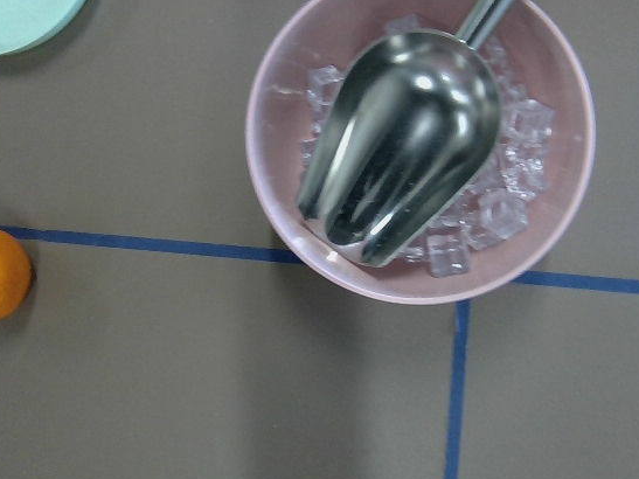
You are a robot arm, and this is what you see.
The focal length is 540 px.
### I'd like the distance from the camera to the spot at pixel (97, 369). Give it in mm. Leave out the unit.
434

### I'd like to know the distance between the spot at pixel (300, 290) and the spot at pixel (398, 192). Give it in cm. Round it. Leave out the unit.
12

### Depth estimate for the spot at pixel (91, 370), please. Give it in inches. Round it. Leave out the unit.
17

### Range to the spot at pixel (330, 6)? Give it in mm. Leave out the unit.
331

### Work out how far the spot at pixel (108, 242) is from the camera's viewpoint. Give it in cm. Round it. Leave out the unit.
44

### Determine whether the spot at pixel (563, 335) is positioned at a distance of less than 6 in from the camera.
no

